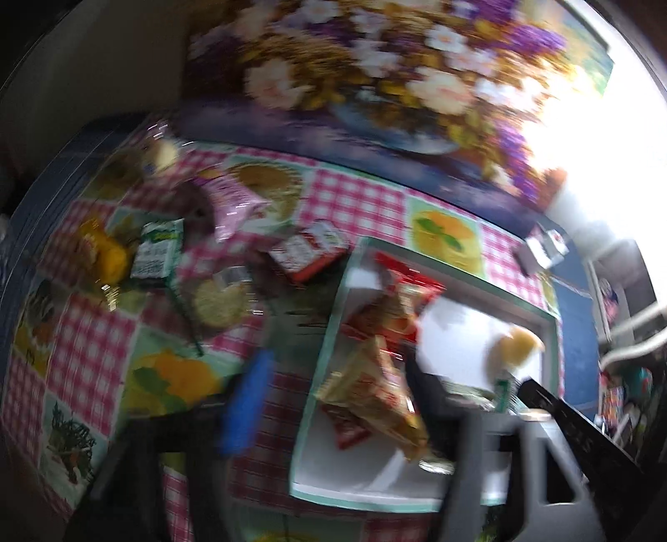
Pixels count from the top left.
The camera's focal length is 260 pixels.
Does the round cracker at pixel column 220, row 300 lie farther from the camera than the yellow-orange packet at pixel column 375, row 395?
Yes
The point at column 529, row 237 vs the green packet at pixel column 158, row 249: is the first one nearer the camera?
No
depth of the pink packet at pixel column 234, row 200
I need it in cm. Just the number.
22.7
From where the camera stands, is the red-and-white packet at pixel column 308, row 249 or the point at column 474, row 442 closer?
point at column 474, row 442
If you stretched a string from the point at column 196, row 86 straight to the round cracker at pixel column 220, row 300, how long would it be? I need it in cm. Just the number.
31.0
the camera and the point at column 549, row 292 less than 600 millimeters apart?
Yes
